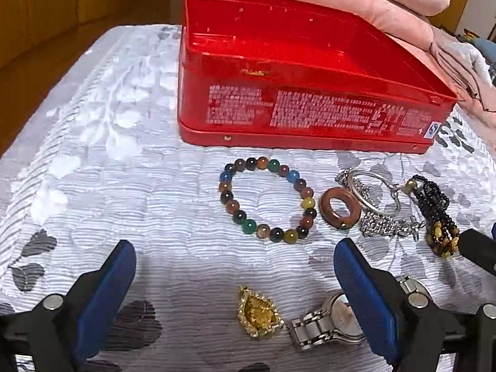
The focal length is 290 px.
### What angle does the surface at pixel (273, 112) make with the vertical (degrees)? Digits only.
1

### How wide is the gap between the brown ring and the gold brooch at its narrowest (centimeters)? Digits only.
6.5

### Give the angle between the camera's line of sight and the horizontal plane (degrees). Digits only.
48

